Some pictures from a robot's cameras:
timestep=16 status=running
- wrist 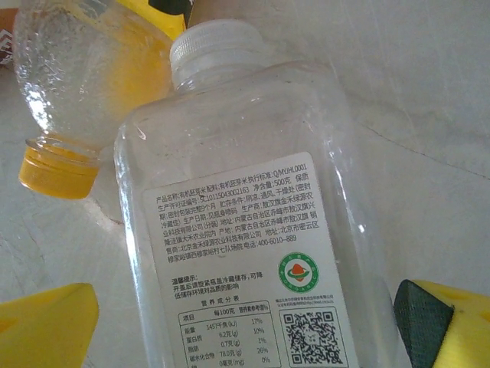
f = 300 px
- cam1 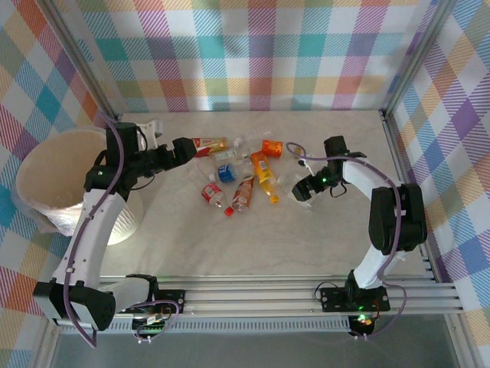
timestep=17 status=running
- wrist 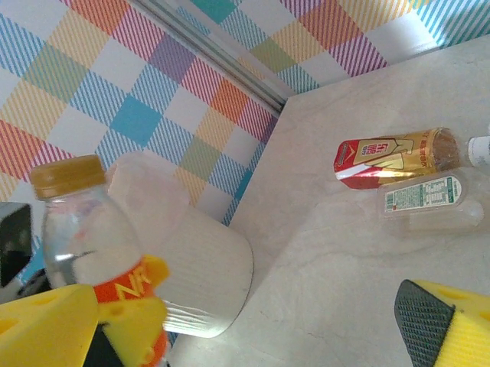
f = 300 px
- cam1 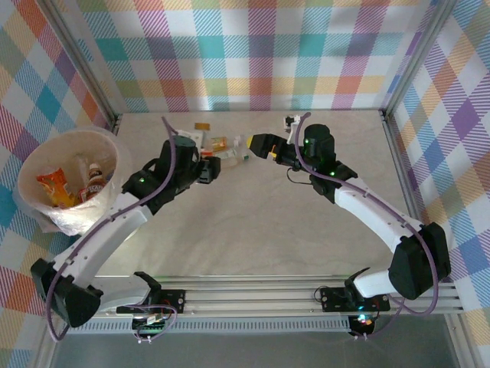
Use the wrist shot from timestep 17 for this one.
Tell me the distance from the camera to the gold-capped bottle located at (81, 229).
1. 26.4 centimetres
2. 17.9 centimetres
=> 2
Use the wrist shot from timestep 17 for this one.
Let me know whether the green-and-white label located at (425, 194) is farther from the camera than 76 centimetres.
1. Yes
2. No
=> 2
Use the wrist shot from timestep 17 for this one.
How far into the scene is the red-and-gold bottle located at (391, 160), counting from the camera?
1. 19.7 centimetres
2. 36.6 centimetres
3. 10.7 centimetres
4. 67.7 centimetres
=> 2
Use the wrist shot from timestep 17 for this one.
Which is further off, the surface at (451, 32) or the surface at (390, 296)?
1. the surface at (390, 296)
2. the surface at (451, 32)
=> 2
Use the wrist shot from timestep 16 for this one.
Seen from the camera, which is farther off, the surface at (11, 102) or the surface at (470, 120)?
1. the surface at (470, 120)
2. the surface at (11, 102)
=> 2
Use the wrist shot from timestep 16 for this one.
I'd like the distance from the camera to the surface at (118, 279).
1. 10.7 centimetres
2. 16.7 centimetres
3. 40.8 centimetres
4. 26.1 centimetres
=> 2
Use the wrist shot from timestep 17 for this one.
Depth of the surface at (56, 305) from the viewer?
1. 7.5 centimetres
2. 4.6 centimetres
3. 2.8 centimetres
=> 1
